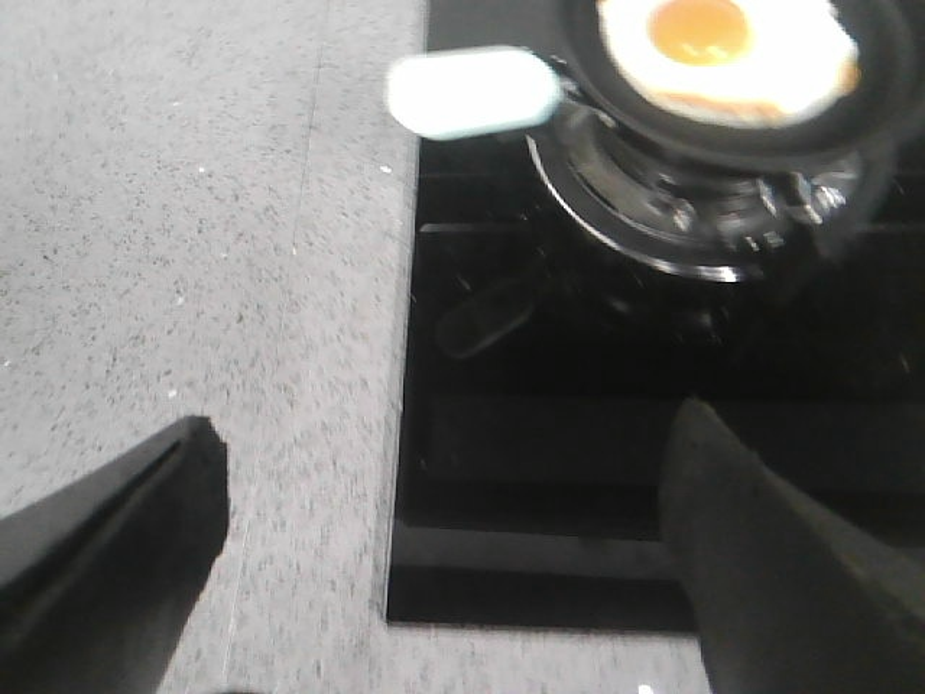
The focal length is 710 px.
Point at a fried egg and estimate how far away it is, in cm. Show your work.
Location: (721, 51)
Edges: (616, 64), (856, 64)
Size in the image = 856 - 616 = 240 px
Physical size ≈ 10.0 cm
Depth = focal length × physical size / size in the image = 710 × 10.0 / 240 = 29.6 cm
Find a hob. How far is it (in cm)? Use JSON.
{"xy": [542, 463], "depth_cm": 30.3}
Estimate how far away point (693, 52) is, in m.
0.298
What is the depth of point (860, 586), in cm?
6.8
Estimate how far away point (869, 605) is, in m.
0.067
